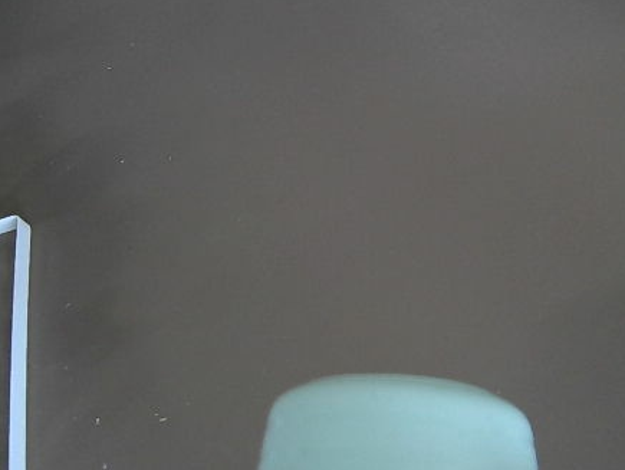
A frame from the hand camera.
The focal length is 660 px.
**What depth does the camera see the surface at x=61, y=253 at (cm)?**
47.4 centimeters.

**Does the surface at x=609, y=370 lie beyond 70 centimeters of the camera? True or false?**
false

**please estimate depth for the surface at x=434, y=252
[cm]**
Looks like 40.6 centimeters.

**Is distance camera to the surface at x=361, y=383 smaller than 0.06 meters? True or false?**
false

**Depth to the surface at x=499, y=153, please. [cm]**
Approximately 43.1 centimeters.

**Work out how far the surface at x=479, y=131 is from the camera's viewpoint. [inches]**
About 17.4 inches.

